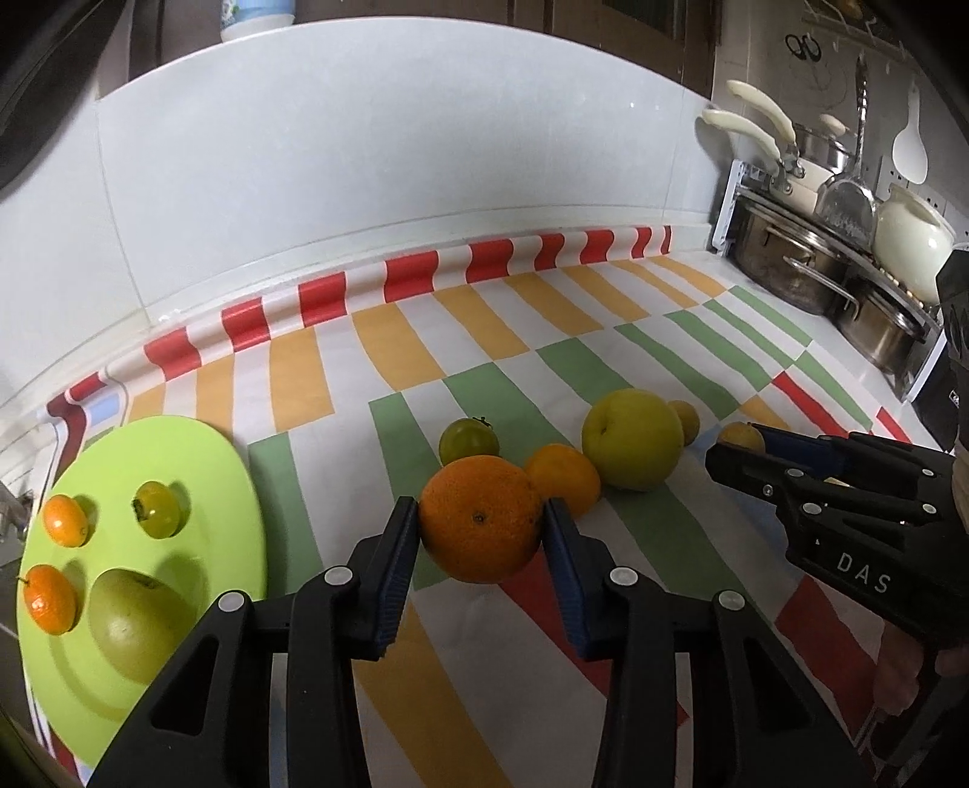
The large round orange located at x=479, y=510 has a width of 3.6 cm.
As for the large round orange located at x=479, y=510 and the striped cloth, the farther away is the striped cloth.
The distance from the camera to the green plate is 12.7 cm.
